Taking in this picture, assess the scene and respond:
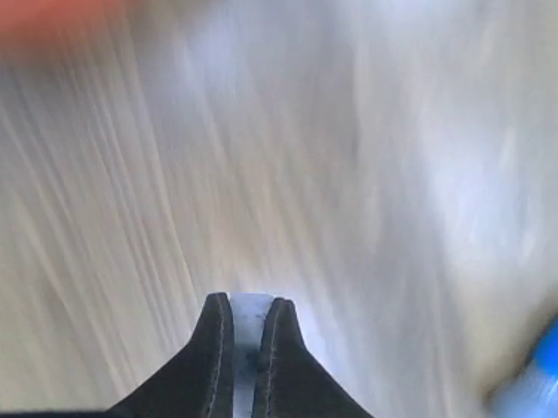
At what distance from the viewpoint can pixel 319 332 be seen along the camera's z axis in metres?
0.258

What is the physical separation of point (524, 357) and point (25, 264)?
227 millimetres

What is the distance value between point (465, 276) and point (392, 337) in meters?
0.042

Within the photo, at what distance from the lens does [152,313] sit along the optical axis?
0.832 ft

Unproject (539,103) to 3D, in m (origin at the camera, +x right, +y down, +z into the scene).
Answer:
(0.110, -0.045, 0.247)

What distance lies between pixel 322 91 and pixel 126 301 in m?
0.123

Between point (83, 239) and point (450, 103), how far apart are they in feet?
0.543

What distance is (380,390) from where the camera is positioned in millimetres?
263

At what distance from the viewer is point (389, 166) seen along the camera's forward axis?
0.815 ft

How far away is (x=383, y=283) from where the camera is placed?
0.256m

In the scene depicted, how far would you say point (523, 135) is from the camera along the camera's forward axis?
249mm

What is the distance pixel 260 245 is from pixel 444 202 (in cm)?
8.2

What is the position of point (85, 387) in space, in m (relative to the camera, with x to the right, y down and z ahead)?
(-0.087, 0.081, 0.257)

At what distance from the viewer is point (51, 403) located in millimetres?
258

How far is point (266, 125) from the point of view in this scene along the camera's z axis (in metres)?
0.244

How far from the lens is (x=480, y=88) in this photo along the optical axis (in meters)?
0.245

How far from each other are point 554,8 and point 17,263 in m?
0.250

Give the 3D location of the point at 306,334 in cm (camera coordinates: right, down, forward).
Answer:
(1.2, 5.6, 25.8)
